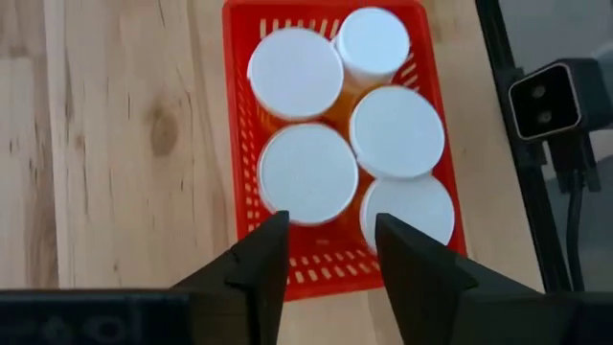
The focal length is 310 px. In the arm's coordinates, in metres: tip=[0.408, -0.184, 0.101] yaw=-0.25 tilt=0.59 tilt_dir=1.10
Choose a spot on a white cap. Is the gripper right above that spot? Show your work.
White cap: pixel (307, 166)
Going straight down, the gripper lands at: (307, 236)
Error right in the image ≈ -0.007 m
Error up in the image ≈ 0.029 m
Image right, in the arm's axes = (cos(yaw), sin(yaw)) = (cos(-0.25), sin(-0.25)) = (0.969, -0.247)
Image up, in the arm's axes = (-sin(yaw), cos(yaw)) = (0.247, 0.969)
Move = error right × image right + error up × image up = -0.007 × (0.969, -0.247) + 0.029 × (0.247, 0.969) = (0.000, 0.030) m
New position = tip + move = (0.408, -0.184) + (0.000, 0.030) = (0.408, -0.154) m
Length of the move = √(0.000² + 0.030²) = 0.030 m
Lined up (within 0.02 m)? 0.030 ≥ 0.02, so no
